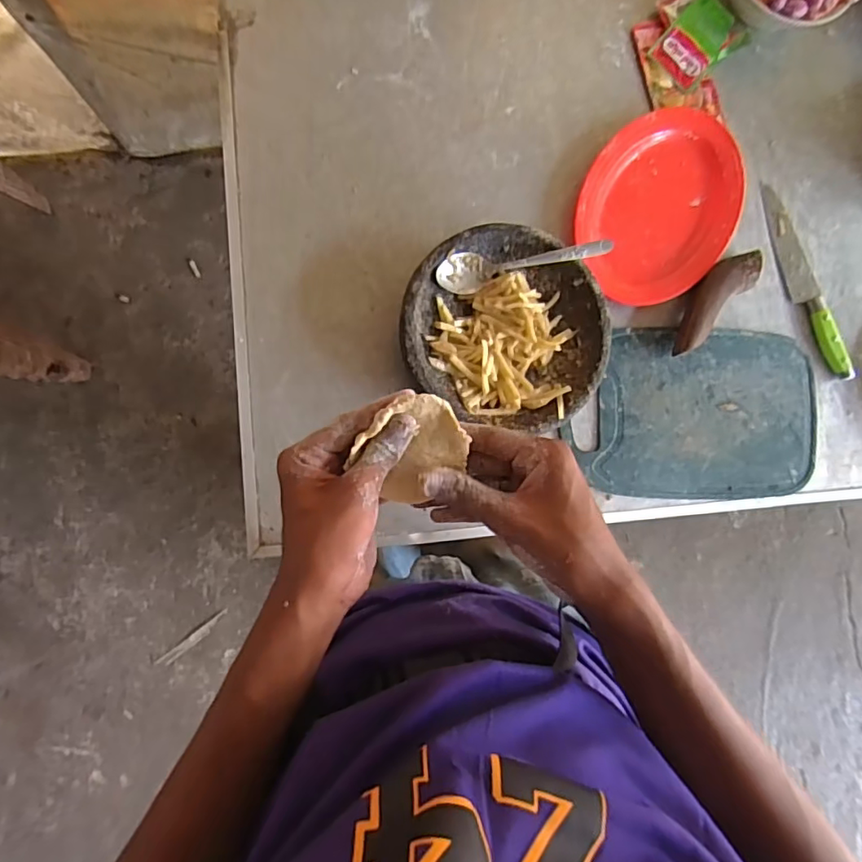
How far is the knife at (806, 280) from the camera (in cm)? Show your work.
Edge pixels: (759, 186), (843, 378)
Physical size across the view ≈ 23.8 cm
Size in pixels = √((843 - 759)² + (378 - 186)²) = 210 px
Focal length ≈ 560 px
Depth = focal length × physical size / size in pixels = 560 × 23.8 / 210 = 63.5 cm
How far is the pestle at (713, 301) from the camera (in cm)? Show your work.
Edge pixels: (761, 252), (672, 351)
Physical size across the view ≈ 14.4 cm
Size in pixels = √((761 - 672)² + (351 - 252)²) = 133 px
Depth = focal length × physical size / size in pixels = 560 × 14.4 / 133 = 60.6 cm
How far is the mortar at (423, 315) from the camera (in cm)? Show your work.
Edge pixels: (398, 327), (611, 327)
Physical size across the view ≈ 21.2 cm
Size in pixels = 611 - 398 = 213 px
Depth = focal length × physical size / size in pixels = 560 × 21.2 / 213 = 55.7 cm
